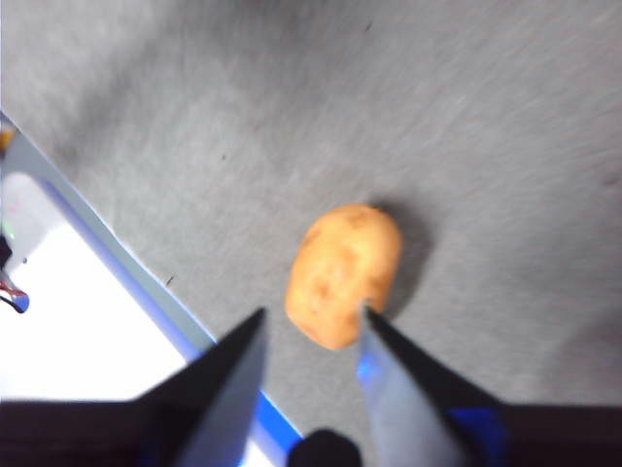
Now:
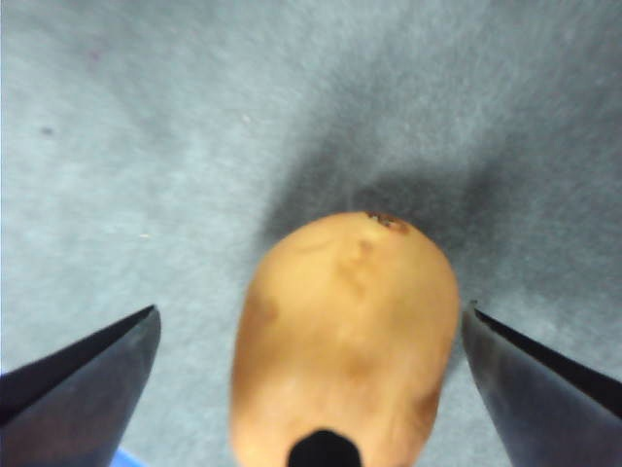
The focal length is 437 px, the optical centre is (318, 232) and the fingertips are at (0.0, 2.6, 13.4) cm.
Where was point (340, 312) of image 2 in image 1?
[346, 233]
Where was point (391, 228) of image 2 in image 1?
[374, 209]
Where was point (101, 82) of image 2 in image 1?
[257, 139]
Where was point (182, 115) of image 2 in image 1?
[292, 159]
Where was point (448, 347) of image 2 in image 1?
[391, 263]
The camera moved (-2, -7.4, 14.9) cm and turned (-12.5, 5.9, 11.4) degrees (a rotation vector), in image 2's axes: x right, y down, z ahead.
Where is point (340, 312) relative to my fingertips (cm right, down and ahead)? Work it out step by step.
Same point in image 1: (346, 233)
Lens distortion: small
Without the rotation = (346, 233) rotated by (12.5, -5.9, -11.4) degrees = (291, 136)
Parallax in y = 136 - 312 = -176 px
Pixels from centre = 136 - 232 = -96 px
Depth = (focal length · move down - pixels from centre · move ahead) / parallax = (437 · (-7.4) - (-96) · 14.9) / (-176) = (-3233.8 - (-1430.4)) / (-176) = -1803.4 / (-176) = 10.2 cm
Right of the camera = (x - centre x) · depth / focal length = (340 - 318) · 10.2 / 437 = 0.5 cm
Down from the camera = (y - centre y) · depth / focal length = (312 - 232) · 10.2 / 437 = 1.9 cm
From the fingertips = (right, down, depth) - fingertips = (0.5, 1.9, 10.2) - (0.0, 2.6, 13.4) = (0.5, -0.7, -3.2) cm
Between the fingers? no
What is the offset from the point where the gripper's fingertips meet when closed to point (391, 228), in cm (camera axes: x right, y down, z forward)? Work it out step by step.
Same point in image 1: (374, 209)
Lens distortion: small
Without the rotation = (374, 209) rotated by (12.5, -5.9, -11.4) degrees = (315, 105)
Parallax in y = 105 - 228 = -123 px
Pixels from centre = 105 - 232 = -127 px
Depth = (focal length · move down - pixels from centre · move ahead) / parallax = (437 · (-7.4) - (-127) · 14.9) / (-123) = (-3233.8 - (-1892.3)) / (-123) = -1341.5 / (-123) = 10.9 cm
Right of the camera = (x - centre x) · depth / focal length = (391 - 318) · 10.9 / 437 = 1.8 cm
Down from the camera = (y - centre y) · depth / focal length = (228 - 232) · 10.9 / 437 = -0.1 cm
From the fingertips = (right, down, depth) - fingertips = (1.8, -0.1, 10.9) - (0.0, 2.6, 13.4) = (1.8, -2.7, -2.5) cm
Between the fingers? no
